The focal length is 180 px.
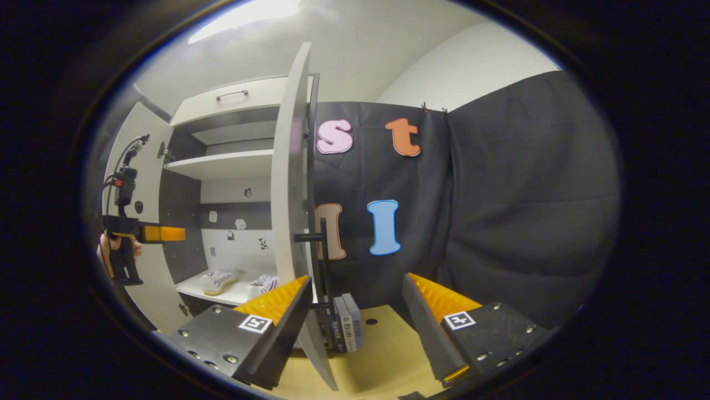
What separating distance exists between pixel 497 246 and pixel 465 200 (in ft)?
1.085

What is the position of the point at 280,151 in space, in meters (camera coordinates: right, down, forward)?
(-0.069, -0.054, 0.146)

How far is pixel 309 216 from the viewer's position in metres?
0.382

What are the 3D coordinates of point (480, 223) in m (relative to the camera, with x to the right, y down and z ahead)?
(0.604, 0.102, 0.709)

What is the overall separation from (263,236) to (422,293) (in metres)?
0.662

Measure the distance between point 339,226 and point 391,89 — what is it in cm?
193.6

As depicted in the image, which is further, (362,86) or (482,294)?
(362,86)

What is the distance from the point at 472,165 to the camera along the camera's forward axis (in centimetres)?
77.1

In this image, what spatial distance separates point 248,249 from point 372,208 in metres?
0.605

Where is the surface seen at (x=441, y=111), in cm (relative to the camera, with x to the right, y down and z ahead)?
(60.3, -74.9, 99.8)

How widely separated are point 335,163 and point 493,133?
84.5 cm

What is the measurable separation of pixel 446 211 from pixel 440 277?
0.435 metres

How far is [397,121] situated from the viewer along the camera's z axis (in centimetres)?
90.8

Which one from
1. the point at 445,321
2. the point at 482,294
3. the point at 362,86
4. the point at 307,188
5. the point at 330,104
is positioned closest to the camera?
the point at 445,321

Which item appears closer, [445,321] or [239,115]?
[445,321]

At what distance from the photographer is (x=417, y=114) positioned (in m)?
0.940

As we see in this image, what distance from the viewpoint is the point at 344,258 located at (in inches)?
33.25

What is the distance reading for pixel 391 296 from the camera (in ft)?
2.774

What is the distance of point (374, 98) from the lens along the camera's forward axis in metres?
2.074

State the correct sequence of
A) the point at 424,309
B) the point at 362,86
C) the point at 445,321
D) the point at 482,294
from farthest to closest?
the point at 362,86 → the point at 482,294 → the point at 424,309 → the point at 445,321

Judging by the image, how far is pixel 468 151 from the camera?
79.1 cm

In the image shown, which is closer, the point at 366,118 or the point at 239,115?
the point at 239,115

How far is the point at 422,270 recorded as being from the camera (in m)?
0.869
